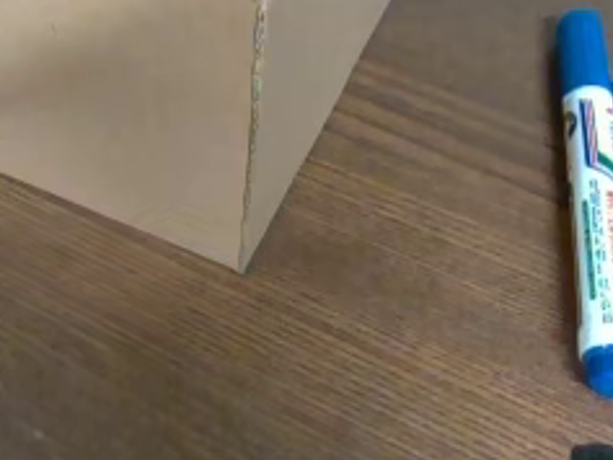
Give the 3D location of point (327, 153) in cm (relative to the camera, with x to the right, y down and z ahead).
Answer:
(0.6, -2.5, 27.6)

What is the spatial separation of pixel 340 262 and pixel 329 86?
0.190 feet

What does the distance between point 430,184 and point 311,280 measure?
53 millimetres

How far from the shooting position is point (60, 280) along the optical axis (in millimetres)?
239

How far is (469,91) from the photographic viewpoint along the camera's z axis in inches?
11.76

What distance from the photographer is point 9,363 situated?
223mm

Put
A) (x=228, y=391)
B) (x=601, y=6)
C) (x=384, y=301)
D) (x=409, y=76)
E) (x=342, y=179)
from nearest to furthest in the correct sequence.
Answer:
(x=228, y=391) < (x=384, y=301) < (x=342, y=179) < (x=409, y=76) < (x=601, y=6)

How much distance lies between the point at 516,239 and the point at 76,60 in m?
0.140

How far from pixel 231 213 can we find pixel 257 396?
1.94 inches

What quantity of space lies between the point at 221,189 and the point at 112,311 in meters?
0.048

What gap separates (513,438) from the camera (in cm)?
22.9

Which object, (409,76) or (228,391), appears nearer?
(228,391)

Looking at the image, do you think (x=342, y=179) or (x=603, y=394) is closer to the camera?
(x=603, y=394)

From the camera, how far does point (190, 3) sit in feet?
0.598

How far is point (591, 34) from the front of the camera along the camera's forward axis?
0.983 feet

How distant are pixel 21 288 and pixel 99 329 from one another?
2.7 cm

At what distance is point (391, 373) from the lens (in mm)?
235

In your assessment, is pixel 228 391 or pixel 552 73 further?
pixel 552 73

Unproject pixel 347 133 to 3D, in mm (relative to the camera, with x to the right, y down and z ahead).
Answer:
(13, -32, 282)

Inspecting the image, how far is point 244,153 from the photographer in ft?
0.694

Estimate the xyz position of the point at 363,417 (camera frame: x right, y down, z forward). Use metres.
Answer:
(0.013, 0.048, 0.227)

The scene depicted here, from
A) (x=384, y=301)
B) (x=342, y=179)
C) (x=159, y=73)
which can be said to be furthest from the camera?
(x=342, y=179)

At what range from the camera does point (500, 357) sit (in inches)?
9.51
